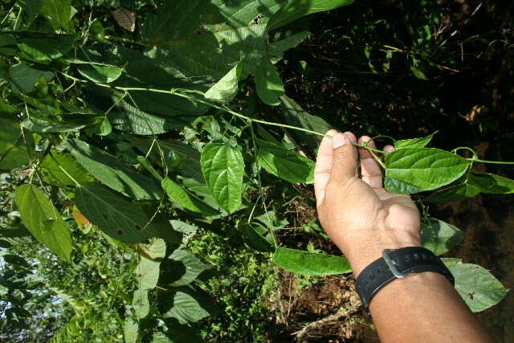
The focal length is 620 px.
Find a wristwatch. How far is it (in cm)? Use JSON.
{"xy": [397, 270], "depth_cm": 49.7}
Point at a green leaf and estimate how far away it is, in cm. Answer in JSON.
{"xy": [114, 172], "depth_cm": 59.3}
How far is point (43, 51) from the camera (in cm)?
48.8
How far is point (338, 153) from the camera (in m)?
0.54
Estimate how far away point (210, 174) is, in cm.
47.5
